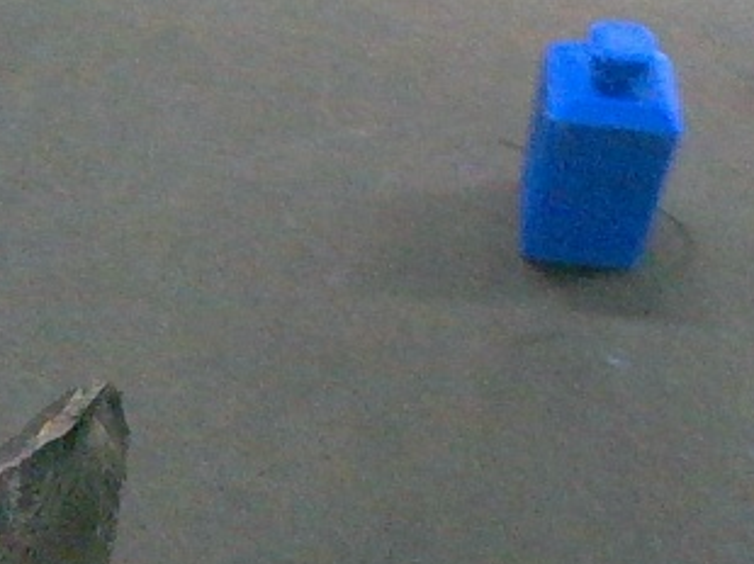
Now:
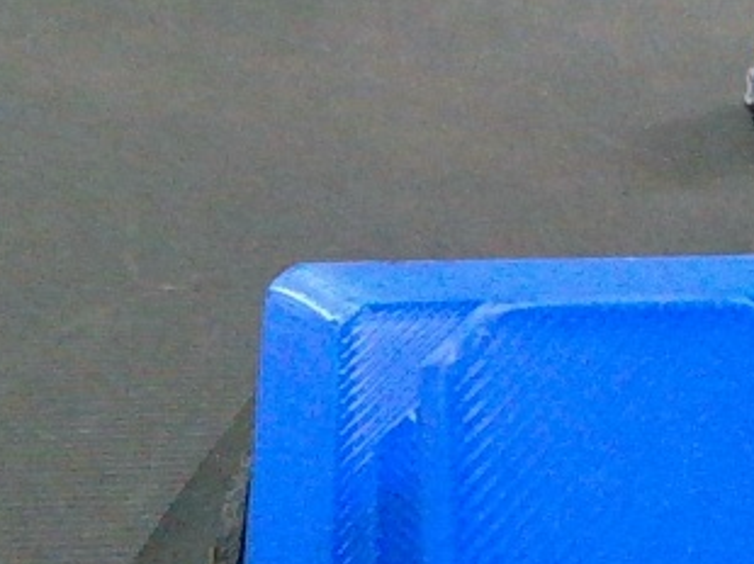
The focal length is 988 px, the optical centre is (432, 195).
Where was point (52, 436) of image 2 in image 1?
[266, 223]
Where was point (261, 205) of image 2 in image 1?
[433, 84]
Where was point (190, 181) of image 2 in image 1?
[373, 59]
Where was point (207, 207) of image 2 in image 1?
[388, 80]
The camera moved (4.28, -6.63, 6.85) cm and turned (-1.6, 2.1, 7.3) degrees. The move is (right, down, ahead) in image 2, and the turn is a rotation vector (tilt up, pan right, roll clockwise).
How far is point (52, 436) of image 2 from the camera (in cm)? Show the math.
Match in image 1: (266, 223)
Lens distortion: small
Without the rotation = (266, 223) rotated by (1.6, -2.1, -7.3) degrees = (232, 219)
Shift in y = 219 - 436 = -217 px
Pixels from centre = 219 - 195 = 24 px
Depth = (focal length * move down - pixels from centre * move ahead) / shift = (988 * (-6.63) - 24 * 6.85) / (-217) = (-6550.44 - 164.4) / (-217) = -6714.84 / (-217) = 30.9 cm
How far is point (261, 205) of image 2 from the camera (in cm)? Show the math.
Match in image 1: (433, 84)
Lens distortion: small
Without the rotation = (433, 84) rotated by (1.6, -2.1, -7.3) degrees = (381, 59)
Shift in y = 59 - 205 = -146 px
Pixels from centre = 59 - 195 = -136 px
Depth = (focal length * move down - pixels from centre * move ahead) / shift = (988 * (-6.63) - (-136) * 6.85) / (-146) = (-6550.44 - (-931.6)) / (-146) = -5618.84 / (-146) = 38.5 cm
